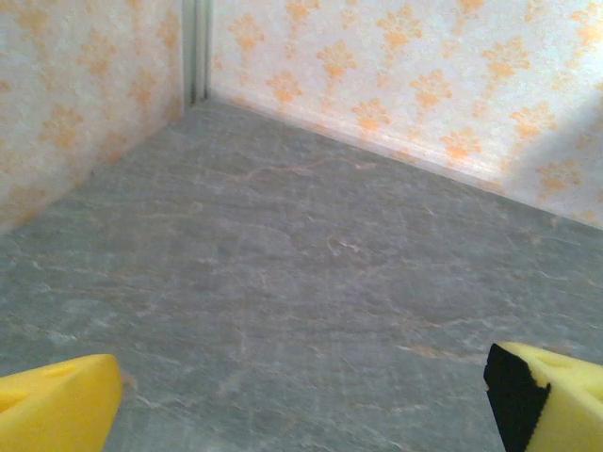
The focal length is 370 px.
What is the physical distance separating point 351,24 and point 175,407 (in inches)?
19.60

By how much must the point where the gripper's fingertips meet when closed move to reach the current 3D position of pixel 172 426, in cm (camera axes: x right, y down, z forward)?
(-8.2, 9.6, 14.7)

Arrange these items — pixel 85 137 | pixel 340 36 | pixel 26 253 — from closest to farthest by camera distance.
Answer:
pixel 26 253 → pixel 85 137 → pixel 340 36

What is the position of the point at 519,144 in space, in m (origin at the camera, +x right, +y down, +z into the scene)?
(0.317, -0.117, 0.523)

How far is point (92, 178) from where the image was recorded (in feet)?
1.323

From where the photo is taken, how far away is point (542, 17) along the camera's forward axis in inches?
17.07

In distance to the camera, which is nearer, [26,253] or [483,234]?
[26,253]

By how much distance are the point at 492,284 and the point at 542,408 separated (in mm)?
358

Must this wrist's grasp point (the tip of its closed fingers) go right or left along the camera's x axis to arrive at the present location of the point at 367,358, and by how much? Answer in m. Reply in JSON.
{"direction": "right", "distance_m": 0.057}

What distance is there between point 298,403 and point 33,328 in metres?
0.203

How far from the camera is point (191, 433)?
0.239 m

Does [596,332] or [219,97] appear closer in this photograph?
[596,332]

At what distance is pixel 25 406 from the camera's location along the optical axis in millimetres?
66

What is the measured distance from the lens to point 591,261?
45.5 cm

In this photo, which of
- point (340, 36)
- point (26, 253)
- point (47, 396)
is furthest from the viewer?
point (340, 36)

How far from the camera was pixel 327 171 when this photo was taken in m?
0.495

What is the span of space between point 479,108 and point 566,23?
0.415 feet

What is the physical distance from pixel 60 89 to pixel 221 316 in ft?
0.980

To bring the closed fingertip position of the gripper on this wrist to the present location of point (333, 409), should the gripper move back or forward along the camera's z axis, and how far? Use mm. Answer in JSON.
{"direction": "forward", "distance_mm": 173}

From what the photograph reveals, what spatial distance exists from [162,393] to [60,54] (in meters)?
0.346

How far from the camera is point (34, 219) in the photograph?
34.6 centimetres

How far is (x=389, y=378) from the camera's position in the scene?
29.3 centimetres

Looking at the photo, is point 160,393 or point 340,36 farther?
point 340,36

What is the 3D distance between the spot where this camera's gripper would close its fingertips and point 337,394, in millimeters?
205

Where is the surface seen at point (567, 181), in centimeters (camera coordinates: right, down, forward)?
(39.1, -6.6, 53.0)

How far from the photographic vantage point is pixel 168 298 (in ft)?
1.016

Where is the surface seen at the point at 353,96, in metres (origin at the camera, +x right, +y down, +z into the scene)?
(0.086, -0.197, 0.559)
